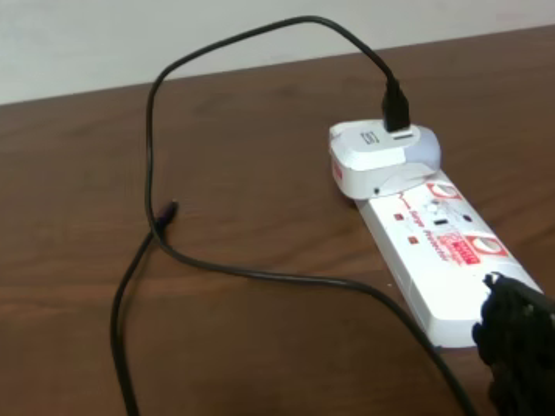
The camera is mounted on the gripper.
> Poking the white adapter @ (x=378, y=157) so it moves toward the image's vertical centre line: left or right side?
right
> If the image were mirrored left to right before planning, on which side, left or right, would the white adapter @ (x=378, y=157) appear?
left
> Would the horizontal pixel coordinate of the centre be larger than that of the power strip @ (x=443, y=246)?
no
